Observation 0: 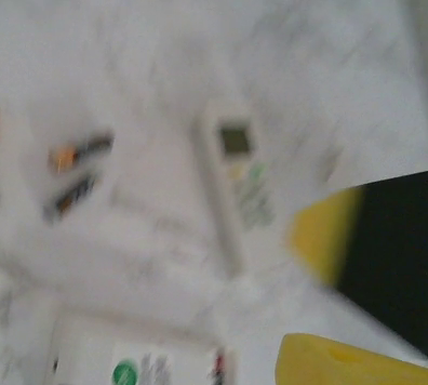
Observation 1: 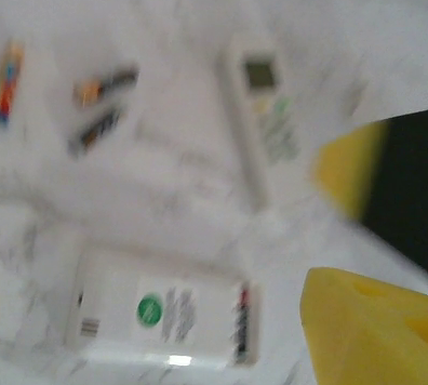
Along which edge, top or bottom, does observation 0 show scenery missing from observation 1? top
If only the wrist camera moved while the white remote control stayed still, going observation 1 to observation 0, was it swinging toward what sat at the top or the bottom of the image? the top
